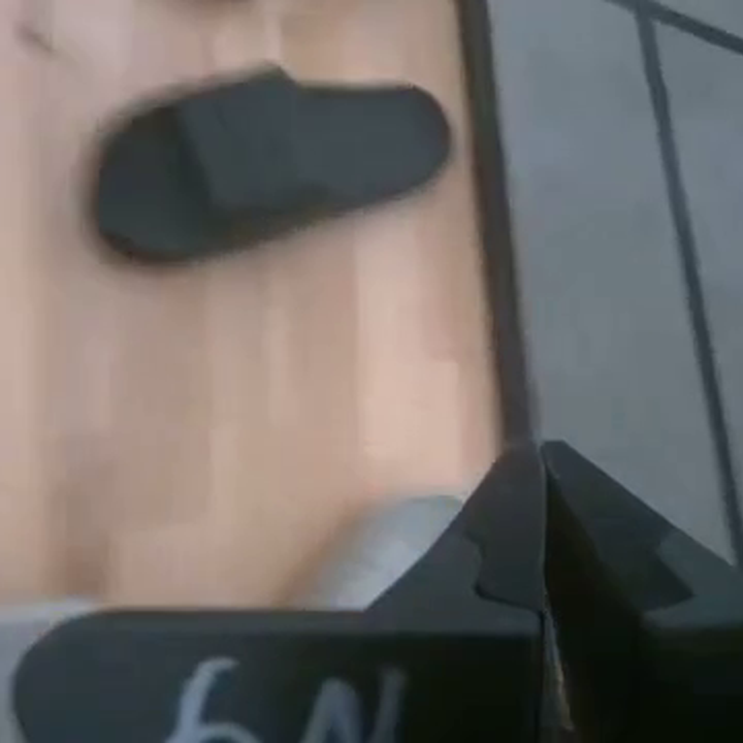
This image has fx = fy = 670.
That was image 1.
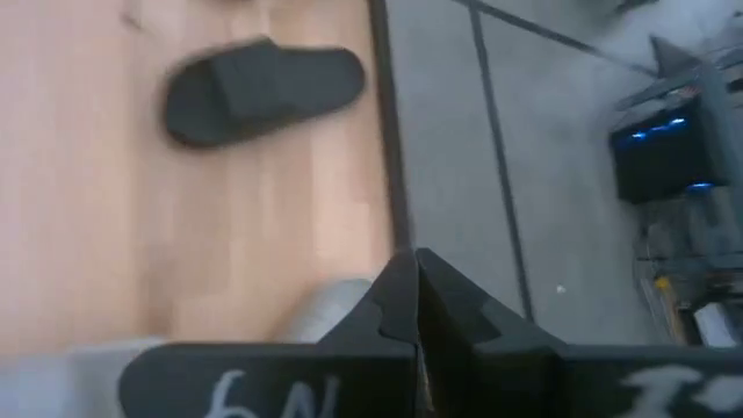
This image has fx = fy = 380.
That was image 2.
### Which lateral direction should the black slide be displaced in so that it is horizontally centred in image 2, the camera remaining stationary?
right

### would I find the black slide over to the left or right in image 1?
left

